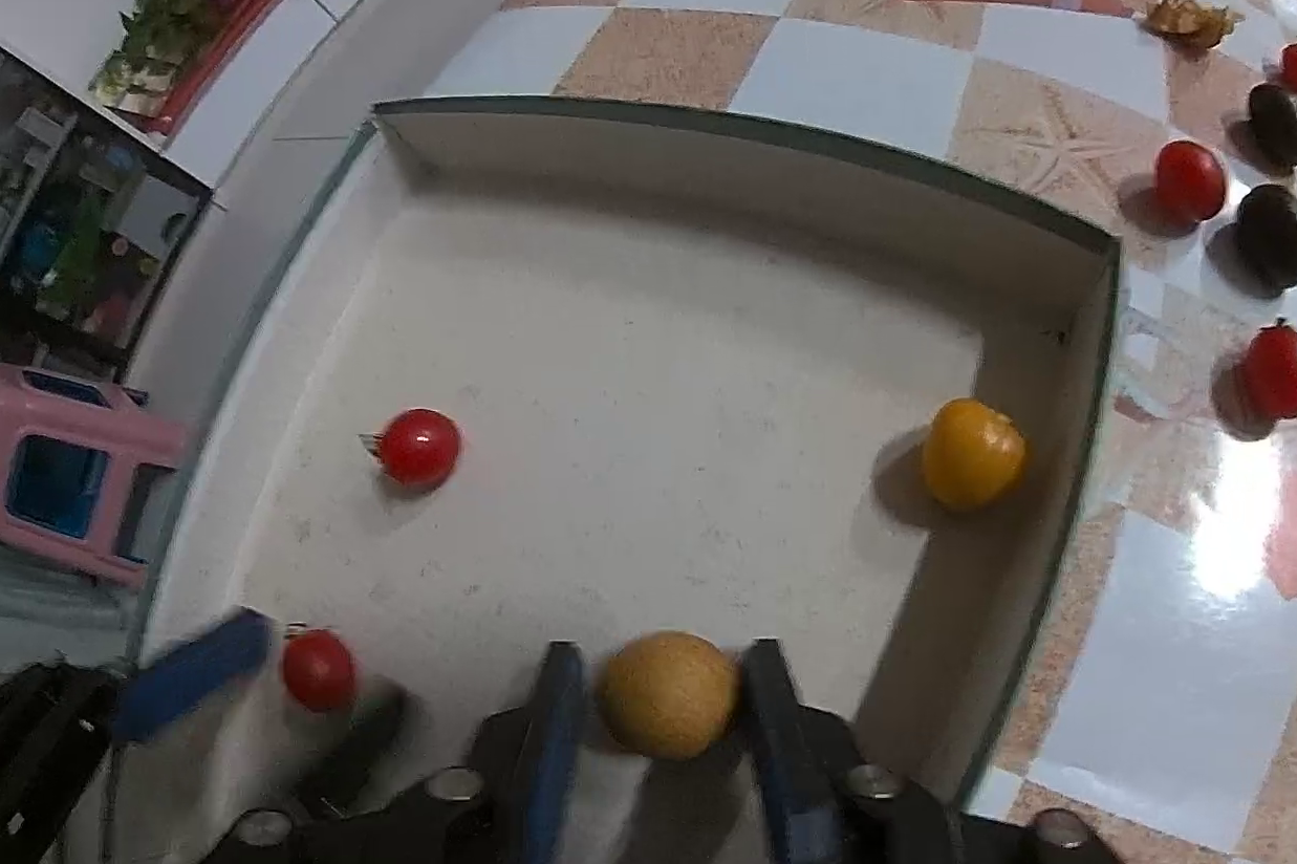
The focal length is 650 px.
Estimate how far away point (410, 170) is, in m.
0.182
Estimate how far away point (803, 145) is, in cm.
12.0
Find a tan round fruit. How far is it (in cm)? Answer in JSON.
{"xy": [667, 693], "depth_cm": 10.8}
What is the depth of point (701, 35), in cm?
17.6
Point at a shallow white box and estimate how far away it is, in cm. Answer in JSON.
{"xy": [1083, 371], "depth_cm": 10.5}
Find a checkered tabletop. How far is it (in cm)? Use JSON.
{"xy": [886, 24], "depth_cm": 15.7}
